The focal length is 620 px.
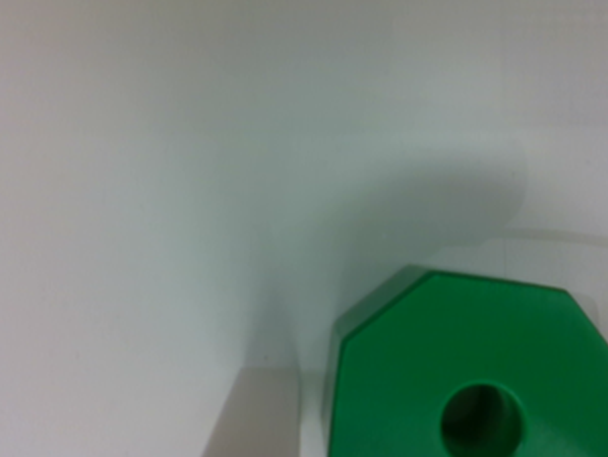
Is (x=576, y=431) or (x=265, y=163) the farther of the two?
(x=265, y=163)

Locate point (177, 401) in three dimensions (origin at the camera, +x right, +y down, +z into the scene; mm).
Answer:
(-30, 41, 149)

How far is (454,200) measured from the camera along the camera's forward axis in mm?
150

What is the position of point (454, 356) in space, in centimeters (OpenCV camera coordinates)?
(3.0, 2.5, 12.3)

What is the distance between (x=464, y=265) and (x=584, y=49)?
0.059 metres

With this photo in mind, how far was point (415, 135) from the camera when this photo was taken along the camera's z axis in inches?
5.88

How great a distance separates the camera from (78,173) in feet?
0.486

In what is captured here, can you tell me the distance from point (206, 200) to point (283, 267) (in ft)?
0.080

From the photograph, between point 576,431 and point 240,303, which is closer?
point 576,431

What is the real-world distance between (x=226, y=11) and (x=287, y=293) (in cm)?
6.9

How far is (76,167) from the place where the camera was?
0.148m

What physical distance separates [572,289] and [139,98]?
113mm

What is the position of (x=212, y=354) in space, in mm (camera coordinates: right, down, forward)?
(-22, 30, 149)

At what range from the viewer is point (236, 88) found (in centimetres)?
14.9

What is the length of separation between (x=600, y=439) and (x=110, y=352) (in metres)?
0.108

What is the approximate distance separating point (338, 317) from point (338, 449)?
3.4 centimetres

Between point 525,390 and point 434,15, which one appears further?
point 434,15

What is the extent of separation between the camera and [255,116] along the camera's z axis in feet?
0.488

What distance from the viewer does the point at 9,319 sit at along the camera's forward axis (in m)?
0.148

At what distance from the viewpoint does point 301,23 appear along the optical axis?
0.149m

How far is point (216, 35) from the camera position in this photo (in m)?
0.148
